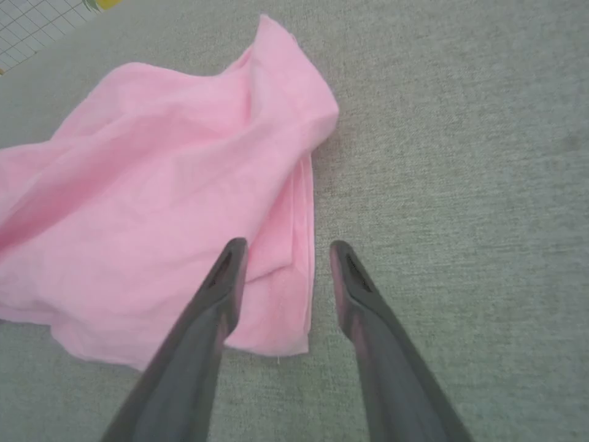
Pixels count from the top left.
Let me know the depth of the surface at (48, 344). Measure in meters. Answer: 0.174 m.
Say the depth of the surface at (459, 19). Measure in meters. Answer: 0.146 m.
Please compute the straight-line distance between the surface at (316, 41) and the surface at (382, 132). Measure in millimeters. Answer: 78 mm.
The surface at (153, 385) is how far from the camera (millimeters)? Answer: 58 mm.
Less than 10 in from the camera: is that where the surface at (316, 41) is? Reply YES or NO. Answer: YES.
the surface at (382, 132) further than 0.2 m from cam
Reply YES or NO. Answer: NO.
